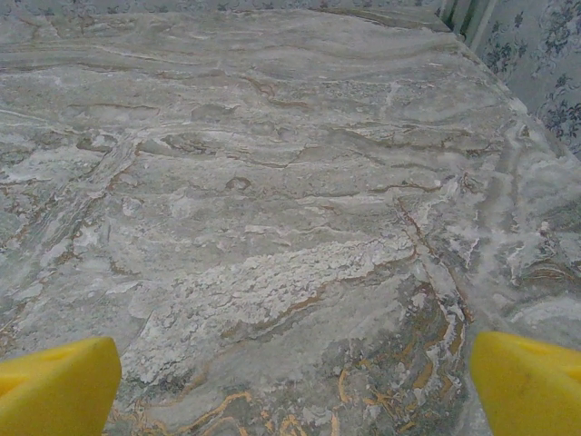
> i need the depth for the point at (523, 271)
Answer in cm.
18.0
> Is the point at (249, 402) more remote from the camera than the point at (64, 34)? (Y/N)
N.
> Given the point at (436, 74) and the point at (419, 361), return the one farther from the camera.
point at (436, 74)
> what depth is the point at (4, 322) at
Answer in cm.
15.5
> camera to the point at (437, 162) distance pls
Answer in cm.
23.0
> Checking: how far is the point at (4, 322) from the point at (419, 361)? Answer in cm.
18.2
